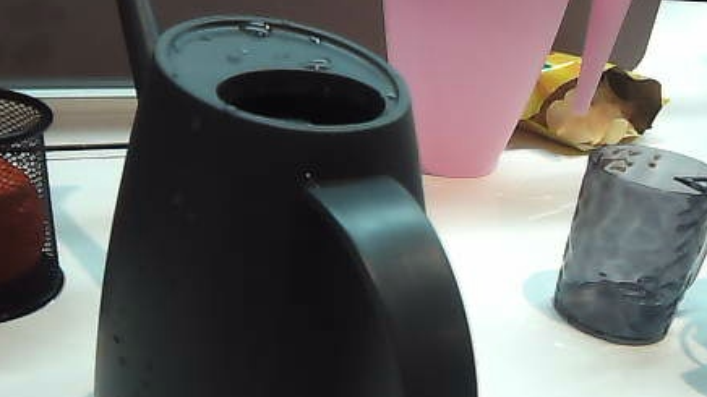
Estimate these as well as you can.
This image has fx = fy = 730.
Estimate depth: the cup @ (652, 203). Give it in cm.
Around 39.7 cm.
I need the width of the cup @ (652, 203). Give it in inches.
I'd put it at 2.9 in.
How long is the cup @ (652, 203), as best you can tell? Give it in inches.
4.5 in.
